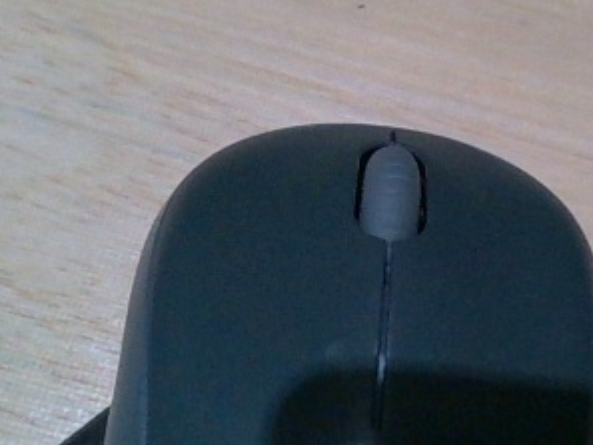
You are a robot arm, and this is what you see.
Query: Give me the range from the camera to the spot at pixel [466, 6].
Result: 0.140 metres.
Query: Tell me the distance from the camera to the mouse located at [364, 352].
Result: 0.077 metres.
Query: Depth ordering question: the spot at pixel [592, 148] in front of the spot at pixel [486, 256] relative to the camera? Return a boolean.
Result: False
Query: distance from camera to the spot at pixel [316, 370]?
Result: 0.077 metres.
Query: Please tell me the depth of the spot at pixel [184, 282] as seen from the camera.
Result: 0.085 metres.
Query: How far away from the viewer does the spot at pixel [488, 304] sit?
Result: 0.081 metres.
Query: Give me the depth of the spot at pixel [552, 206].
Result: 0.094 metres.
